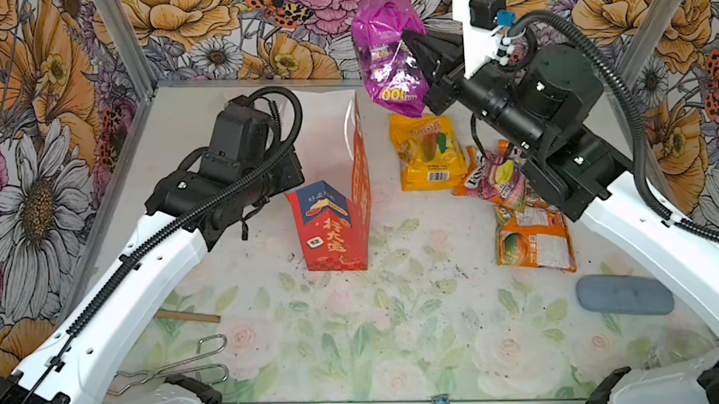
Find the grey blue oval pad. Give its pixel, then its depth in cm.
(588, 289), 89.6 cm
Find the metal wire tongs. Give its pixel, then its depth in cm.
(162, 371), 81.4 cm
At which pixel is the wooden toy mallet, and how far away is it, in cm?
(163, 314), 87.1 cm
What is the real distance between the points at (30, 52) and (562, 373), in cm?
103.6
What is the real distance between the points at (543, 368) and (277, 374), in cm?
43.6
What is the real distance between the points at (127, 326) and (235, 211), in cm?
15.4
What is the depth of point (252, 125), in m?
0.579
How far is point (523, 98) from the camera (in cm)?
50.4
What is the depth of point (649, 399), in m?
0.585
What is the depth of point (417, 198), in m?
1.025
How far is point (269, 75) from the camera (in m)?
1.269
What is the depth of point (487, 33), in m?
0.508
